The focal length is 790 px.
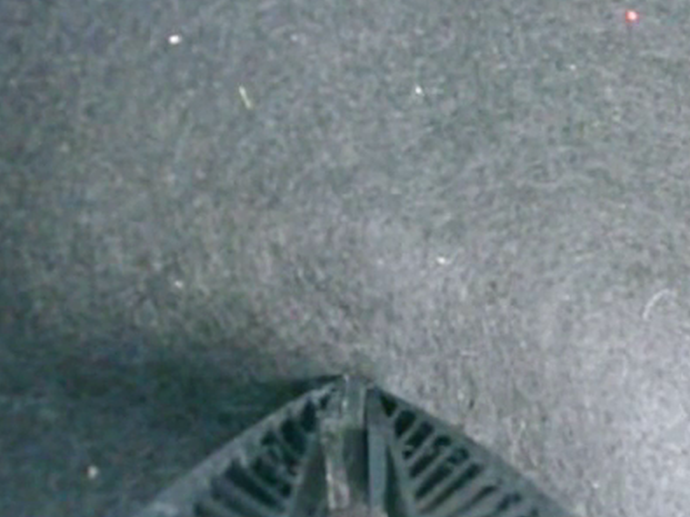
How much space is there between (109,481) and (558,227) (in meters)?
0.089

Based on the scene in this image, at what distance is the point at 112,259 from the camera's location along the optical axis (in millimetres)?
137

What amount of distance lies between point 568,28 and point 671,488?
0.088m

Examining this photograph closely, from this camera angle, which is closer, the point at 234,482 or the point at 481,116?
the point at 234,482

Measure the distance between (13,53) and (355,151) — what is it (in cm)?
5.9

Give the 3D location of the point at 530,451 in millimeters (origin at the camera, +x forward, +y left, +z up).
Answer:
(145, -34, -36)

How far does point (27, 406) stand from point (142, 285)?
26 millimetres

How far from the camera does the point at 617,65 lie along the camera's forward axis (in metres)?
0.145

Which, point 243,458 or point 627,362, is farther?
point 627,362

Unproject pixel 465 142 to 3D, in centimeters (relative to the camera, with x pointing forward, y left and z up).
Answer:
(14.4, -2.2, 2.1)

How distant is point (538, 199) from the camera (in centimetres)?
14.5

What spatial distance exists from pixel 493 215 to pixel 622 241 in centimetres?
2.5

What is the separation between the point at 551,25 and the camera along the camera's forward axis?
0.473 ft

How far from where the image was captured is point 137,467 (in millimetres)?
130

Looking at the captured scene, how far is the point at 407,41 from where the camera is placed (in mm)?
143

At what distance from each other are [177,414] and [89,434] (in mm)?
14

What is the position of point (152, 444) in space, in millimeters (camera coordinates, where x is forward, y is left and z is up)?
(131, 31, -30)

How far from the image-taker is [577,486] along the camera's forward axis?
5.71 inches

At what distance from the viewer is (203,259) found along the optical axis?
13.9 cm

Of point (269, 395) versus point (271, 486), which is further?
point (269, 395)

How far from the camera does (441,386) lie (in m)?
0.144
